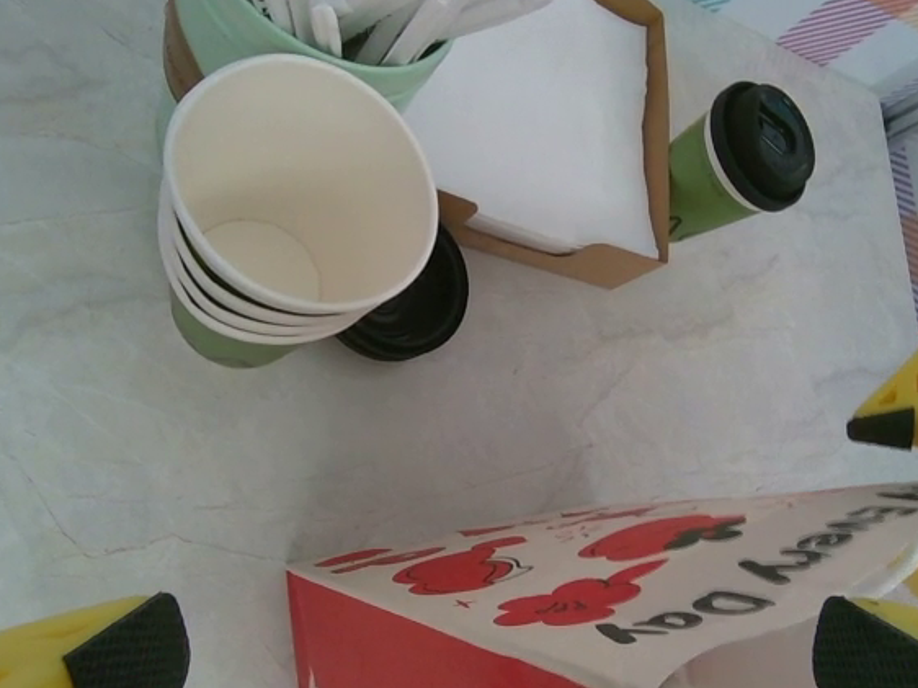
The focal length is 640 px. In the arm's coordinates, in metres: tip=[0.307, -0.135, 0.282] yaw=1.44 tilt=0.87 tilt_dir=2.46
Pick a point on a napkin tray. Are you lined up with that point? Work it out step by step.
Napkin tray: pixel (546, 257)
Spot straight below the gripper: (214, 582)
Offset right in the image ≈ 0.185 m
Offset up in the image ≈ 0.205 m
Image right, in the arm's axes = (cos(yaw), sin(yaw)) = (cos(1.44), sin(1.44)) = (0.130, 0.991)
Image up, in the arm's axes = (-sin(yaw), cos(yaw)) = (-0.991, 0.130)
Move = offset right × image right + offset up × image up = 0.185 × (0.130, 0.991) + 0.205 × (-0.991, 0.130) = (-0.179, 0.210) m
Target = tip + move = (0.307, -0.135) + (-0.179, 0.210) = (0.128, 0.075) m
Length of the move = √((-0.179)² + 0.210²) = 0.276 m
Lined up (within 0.02 m)? 0.276 ≥ 0.02, so no
